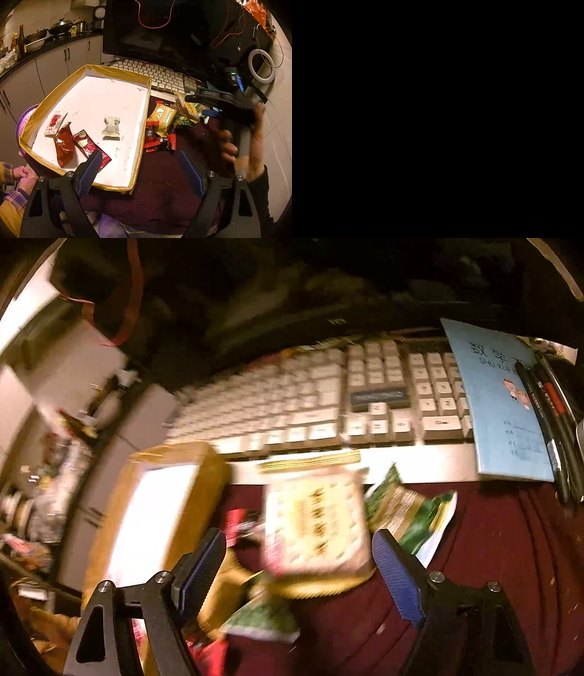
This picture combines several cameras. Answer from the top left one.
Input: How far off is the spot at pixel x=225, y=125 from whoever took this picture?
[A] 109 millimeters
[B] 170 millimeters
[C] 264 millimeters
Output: B
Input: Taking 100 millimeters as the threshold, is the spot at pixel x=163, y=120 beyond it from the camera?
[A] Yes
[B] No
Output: A
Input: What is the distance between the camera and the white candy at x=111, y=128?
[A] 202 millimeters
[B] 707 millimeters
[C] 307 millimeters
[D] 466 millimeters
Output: A
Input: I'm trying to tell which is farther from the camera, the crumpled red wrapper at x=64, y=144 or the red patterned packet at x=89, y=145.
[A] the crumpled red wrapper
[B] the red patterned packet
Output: B
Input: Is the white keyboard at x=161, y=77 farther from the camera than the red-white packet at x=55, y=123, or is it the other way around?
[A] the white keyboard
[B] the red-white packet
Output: A
